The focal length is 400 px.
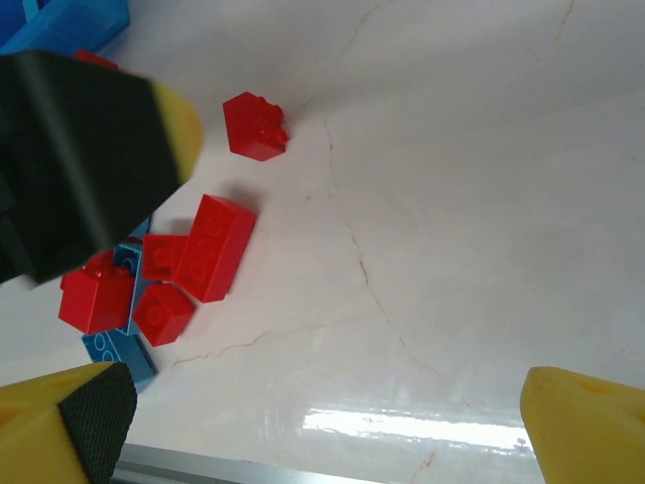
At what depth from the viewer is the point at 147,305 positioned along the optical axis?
0.280 m

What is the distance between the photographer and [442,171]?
0.205 m

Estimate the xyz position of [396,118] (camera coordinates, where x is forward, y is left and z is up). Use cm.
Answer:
(21.7, -4.2, 6.8)

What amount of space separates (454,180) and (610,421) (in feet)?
0.493

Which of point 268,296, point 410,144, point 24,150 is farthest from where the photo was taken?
point 268,296

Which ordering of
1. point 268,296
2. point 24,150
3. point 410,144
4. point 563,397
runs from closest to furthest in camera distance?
point 563,397 < point 24,150 < point 410,144 < point 268,296

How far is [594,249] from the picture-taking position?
0.173 meters

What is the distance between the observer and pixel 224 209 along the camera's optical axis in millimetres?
247

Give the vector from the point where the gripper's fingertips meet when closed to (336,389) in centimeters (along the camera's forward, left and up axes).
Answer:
(13.8, -0.8, -5.3)

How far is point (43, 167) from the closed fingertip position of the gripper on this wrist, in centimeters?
10.1

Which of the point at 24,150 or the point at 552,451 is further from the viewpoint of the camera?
the point at 24,150

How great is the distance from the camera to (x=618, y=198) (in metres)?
0.169

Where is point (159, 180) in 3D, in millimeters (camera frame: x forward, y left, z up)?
(136, 55, 21)

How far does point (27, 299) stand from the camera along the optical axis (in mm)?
401

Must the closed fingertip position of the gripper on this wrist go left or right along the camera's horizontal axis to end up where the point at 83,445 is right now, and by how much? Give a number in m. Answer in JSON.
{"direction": "left", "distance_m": 0.048}

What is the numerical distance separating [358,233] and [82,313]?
19.3 centimetres

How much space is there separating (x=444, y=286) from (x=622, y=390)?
0.127 metres

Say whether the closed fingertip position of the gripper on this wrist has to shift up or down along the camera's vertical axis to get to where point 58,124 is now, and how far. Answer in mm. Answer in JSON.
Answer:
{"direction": "up", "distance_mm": 67}

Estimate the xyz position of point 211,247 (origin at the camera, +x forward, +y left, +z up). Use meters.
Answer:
(0.252, 0.070, -0.003)

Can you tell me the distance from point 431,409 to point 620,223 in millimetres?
125

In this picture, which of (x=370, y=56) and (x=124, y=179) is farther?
(x=370, y=56)

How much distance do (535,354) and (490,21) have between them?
163 mm

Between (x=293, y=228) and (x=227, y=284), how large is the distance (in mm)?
61

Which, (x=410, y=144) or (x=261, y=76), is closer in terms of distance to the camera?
(x=410, y=144)

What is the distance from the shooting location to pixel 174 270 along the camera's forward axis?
0.266 m

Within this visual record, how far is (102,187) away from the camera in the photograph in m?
0.121

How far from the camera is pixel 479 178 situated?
7.72 inches
